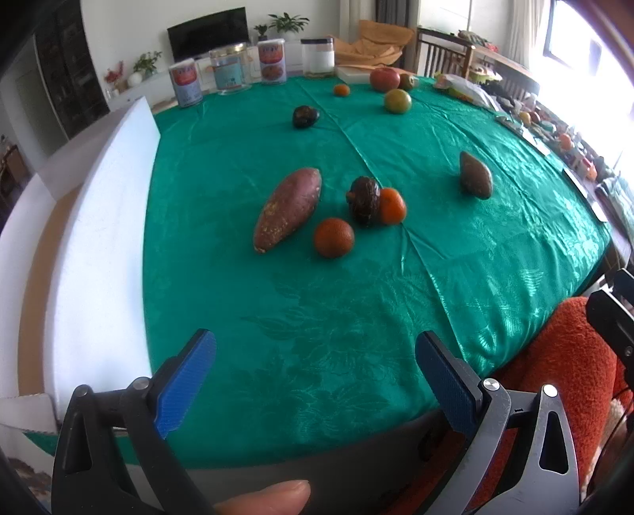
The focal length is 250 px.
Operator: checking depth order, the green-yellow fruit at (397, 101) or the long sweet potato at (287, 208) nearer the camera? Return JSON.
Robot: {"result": "long sweet potato"}
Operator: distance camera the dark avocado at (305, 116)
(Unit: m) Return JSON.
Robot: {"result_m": 0.304}
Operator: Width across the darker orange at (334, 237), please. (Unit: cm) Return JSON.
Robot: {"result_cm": 3.2}
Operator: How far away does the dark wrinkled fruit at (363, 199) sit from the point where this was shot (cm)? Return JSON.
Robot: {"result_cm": 19.3}
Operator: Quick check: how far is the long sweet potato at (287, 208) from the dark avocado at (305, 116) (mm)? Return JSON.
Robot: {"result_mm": 202}
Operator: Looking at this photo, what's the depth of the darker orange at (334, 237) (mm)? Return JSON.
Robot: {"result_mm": 182}
